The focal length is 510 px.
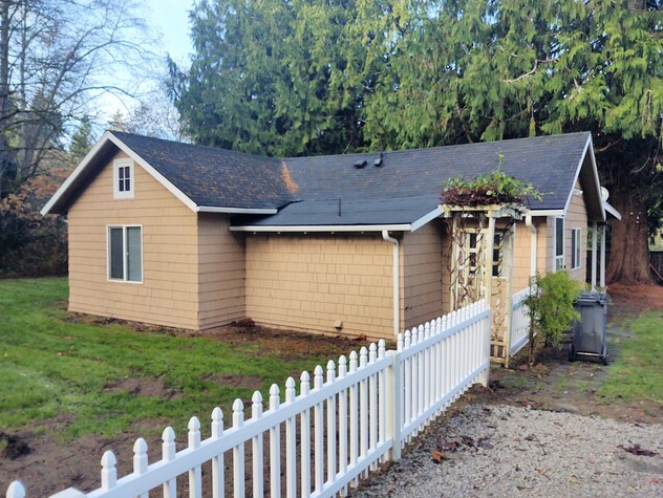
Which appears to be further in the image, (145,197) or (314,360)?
(145,197)

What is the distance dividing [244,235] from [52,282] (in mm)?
10680

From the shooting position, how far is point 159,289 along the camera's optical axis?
1117 centimetres

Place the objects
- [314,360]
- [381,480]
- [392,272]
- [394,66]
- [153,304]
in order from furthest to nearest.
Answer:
[394,66] > [153,304] > [392,272] > [314,360] > [381,480]

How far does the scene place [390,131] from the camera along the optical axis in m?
21.3

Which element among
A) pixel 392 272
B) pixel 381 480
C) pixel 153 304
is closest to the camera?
pixel 381 480

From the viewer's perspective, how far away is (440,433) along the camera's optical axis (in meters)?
4.91

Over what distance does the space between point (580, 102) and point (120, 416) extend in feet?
51.7

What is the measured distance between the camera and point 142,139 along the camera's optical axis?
38.5 feet

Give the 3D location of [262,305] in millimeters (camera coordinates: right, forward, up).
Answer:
(-1520, 11376, -1251)

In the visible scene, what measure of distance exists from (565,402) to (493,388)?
2.74 ft

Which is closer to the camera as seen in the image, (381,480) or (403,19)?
(381,480)

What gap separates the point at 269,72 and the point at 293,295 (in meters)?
16.5

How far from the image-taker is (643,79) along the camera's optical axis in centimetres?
1525

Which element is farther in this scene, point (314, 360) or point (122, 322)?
point (122, 322)

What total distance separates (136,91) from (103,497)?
21931 mm

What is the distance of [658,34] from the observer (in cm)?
1546

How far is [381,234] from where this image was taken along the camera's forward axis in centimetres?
974

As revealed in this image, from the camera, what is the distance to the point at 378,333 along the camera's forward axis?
987 centimetres

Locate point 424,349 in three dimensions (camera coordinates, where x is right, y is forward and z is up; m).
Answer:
(0.86, 4.79, -0.94)

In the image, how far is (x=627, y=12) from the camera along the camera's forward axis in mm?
15395

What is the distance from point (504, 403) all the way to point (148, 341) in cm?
651

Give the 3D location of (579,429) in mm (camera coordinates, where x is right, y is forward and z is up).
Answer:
(2425, 5038, -1763)
